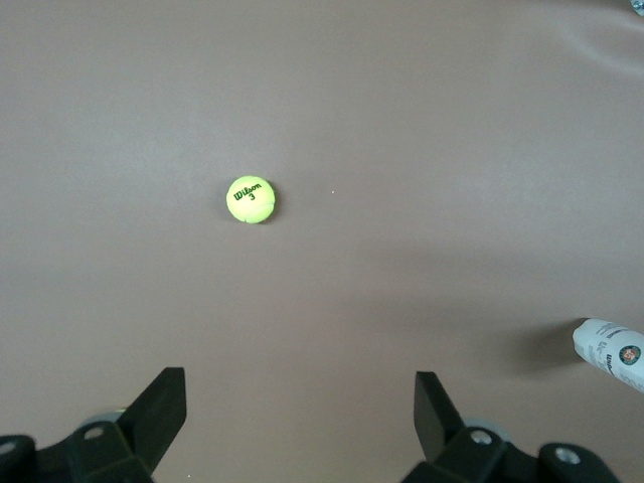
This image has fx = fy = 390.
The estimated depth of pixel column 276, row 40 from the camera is 58.2 centimetres.
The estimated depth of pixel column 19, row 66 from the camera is 57.8 centimetres.
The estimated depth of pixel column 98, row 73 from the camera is 58.2 centimetres.
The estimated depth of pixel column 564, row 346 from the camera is 64.4 centimetres.
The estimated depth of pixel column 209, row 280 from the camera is 61.8 centimetres.
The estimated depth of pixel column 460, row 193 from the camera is 61.3 centimetres.
